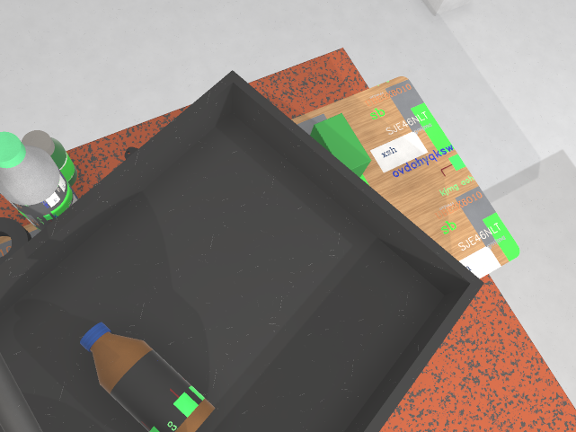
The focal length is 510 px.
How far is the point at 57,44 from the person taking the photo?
5.340 feet

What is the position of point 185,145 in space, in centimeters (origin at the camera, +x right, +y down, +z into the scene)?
(-13.0, -9.0, 65.8)

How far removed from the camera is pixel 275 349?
1.990ft

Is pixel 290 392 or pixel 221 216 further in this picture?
pixel 221 216

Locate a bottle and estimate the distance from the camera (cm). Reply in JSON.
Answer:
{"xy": [28, 179], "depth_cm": 49.4}

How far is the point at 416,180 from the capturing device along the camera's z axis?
0.712 metres

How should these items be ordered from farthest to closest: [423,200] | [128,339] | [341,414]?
[423,200], [341,414], [128,339]

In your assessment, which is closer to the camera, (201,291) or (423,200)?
(201,291)

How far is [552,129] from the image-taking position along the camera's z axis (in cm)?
178.1

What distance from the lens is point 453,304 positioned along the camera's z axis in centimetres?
58.6

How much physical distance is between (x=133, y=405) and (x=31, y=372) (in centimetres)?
13.2

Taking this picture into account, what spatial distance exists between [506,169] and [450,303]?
1.251m

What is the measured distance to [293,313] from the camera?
624mm

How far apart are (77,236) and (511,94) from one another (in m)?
1.662

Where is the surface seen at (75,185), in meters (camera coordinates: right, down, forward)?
(-0.263, -0.038, 0.645)

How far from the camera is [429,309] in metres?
0.648

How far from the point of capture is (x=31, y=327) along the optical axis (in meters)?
0.580

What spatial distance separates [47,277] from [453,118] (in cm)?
147.4

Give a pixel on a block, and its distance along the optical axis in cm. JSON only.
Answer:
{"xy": [341, 143], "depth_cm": 65.5}
